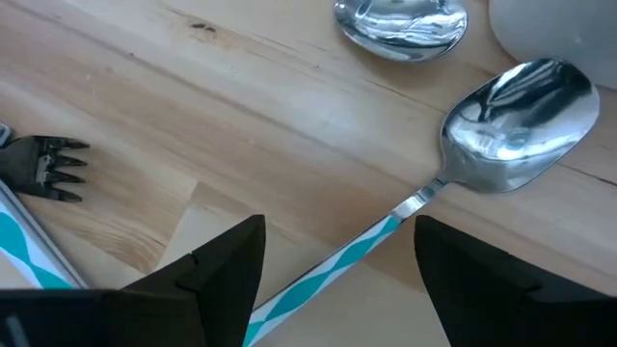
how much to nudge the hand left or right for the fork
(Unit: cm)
12.9 to the left

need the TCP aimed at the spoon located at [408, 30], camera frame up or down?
up

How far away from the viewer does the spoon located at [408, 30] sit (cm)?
11.2

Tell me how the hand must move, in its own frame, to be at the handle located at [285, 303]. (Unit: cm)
2.1 to the left / 2.6 down / 0.8 back

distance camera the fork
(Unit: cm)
12.9

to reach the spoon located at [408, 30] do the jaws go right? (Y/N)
Y

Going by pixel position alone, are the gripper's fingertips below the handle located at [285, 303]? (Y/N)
N

